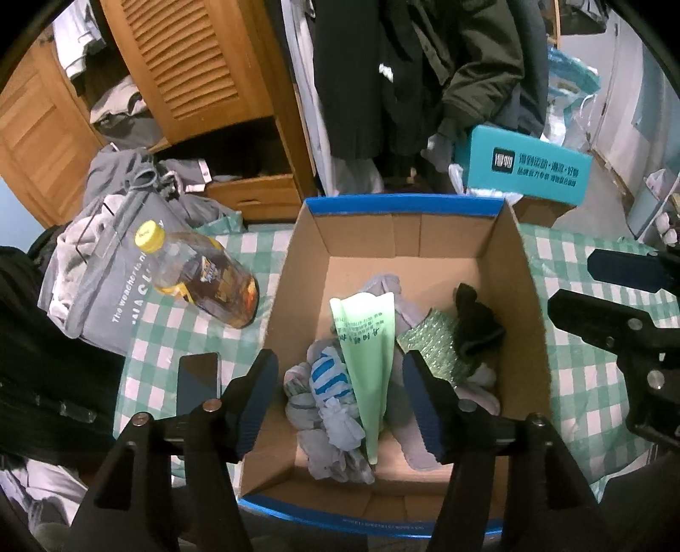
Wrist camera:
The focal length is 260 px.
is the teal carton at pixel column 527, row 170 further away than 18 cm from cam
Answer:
yes
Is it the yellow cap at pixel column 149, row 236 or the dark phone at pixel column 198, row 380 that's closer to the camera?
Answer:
the yellow cap
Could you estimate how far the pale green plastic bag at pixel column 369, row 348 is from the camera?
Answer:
roughly 22 cm
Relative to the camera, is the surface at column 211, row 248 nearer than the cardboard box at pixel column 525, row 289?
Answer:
no
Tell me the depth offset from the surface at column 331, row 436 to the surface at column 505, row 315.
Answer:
roughly 3 cm
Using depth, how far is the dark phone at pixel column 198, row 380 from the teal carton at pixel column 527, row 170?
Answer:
roughly 71 cm
